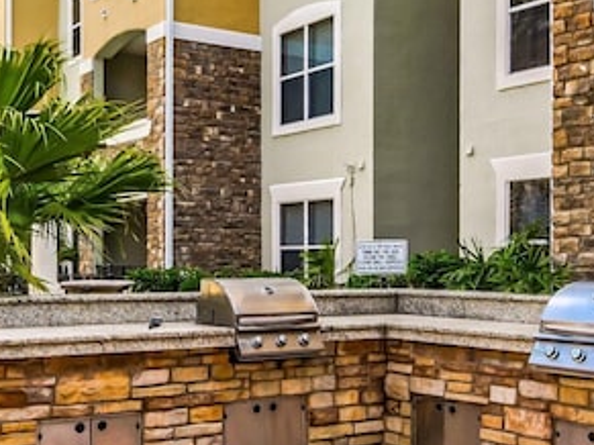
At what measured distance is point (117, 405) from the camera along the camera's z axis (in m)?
5.68

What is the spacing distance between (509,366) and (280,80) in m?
9.83

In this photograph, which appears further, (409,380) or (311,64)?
(311,64)

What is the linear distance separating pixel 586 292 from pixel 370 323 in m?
1.74

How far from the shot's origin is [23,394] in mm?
5366

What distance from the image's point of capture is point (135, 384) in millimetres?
5741

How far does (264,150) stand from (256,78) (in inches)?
47.5

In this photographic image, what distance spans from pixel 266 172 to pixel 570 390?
999 centimetres

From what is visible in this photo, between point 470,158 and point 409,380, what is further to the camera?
point 470,158

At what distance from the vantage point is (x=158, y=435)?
5.83m

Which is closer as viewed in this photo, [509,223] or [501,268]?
[501,268]

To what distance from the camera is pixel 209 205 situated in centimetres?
1492

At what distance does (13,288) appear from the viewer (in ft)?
23.1

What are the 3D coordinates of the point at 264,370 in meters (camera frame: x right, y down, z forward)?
(-0.22, 1.02, 6.27)

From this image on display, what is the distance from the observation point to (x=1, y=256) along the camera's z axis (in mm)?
5856

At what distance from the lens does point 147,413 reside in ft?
19.0

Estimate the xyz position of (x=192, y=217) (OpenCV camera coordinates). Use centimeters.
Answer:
(-168, -8, 1479)

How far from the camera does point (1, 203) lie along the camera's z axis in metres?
5.81

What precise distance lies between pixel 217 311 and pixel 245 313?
0.29 m

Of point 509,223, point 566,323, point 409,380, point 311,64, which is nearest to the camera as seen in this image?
point 566,323

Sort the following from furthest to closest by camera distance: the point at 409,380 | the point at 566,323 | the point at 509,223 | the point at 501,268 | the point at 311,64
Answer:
the point at 311,64 → the point at 509,223 → the point at 501,268 → the point at 409,380 → the point at 566,323

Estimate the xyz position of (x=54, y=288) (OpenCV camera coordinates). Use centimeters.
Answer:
(-191, 52, 718)

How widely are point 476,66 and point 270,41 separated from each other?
14.4 ft
